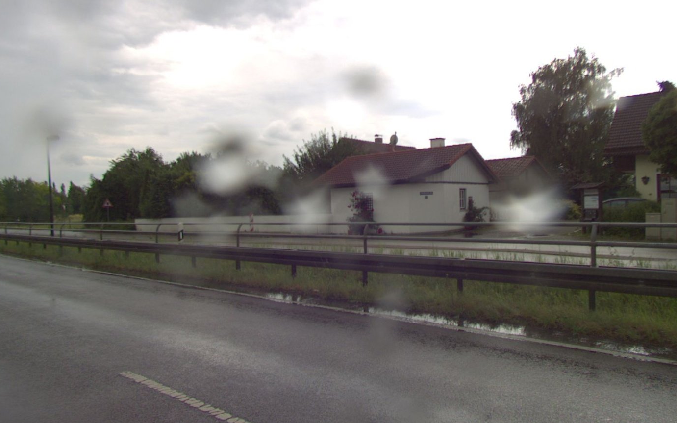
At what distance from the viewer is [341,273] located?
34.7 feet

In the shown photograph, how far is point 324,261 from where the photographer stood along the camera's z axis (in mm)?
9410

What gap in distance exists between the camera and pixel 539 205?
115ft

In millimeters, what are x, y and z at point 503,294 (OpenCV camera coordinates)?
(2628, 1278, 7721)

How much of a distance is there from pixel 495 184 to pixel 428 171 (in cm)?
694

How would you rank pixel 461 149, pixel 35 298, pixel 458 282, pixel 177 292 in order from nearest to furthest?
1. pixel 458 282
2. pixel 35 298
3. pixel 177 292
4. pixel 461 149

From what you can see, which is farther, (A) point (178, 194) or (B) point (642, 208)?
(A) point (178, 194)

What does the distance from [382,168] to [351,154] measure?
631 centimetres

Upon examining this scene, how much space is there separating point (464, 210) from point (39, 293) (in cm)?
2196

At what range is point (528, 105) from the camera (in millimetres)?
51806

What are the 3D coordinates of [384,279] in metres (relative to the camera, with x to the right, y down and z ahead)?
(0.91, 1.31, 9.67)

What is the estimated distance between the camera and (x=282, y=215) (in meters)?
28.7

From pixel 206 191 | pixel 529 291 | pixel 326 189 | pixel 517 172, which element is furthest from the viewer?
pixel 517 172

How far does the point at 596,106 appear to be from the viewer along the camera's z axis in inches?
1933

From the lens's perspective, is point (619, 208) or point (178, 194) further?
point (178, 194)

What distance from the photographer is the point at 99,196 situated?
44802 mm

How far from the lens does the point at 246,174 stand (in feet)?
101

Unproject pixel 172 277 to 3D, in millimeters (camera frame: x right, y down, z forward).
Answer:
(-4114, 1584, 12215)

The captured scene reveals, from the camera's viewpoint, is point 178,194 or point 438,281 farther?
point 178,194

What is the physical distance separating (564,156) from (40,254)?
156 feet

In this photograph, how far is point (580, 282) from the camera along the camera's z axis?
20.6 feet

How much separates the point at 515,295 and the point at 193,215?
28.3 metres

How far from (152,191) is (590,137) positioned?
45.7 m
